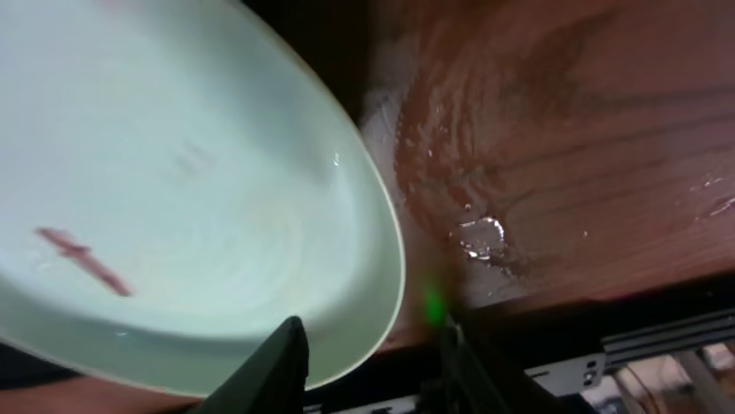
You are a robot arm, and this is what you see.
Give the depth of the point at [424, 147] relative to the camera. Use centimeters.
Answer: The camera is 14.7 cm from the point at [424, 147].
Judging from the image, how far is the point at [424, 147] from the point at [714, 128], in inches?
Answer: That's roughly 4.7 in.
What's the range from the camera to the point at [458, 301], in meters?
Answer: 0.222 m from the camera.
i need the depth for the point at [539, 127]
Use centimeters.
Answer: Estimated at 14.5 cm.
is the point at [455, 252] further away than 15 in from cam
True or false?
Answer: False.
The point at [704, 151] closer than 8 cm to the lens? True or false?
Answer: False.
